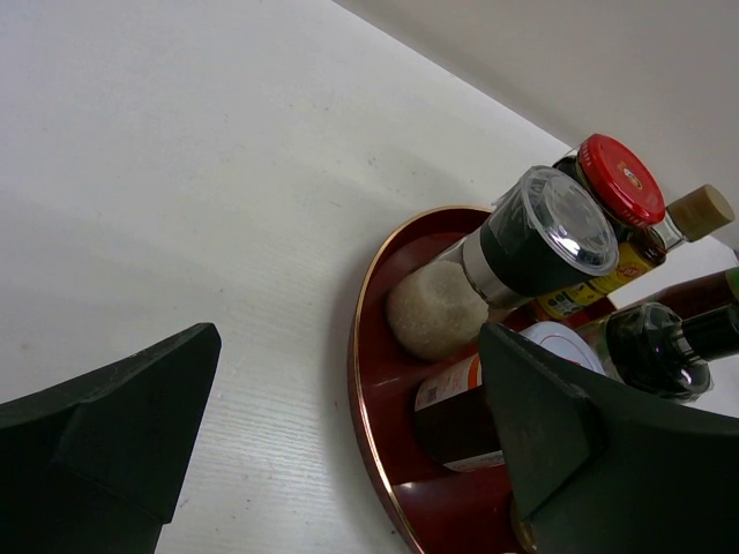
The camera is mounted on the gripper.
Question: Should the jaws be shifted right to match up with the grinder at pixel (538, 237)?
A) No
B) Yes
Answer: B)

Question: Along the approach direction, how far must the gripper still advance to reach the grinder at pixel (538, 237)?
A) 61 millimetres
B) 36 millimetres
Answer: A)

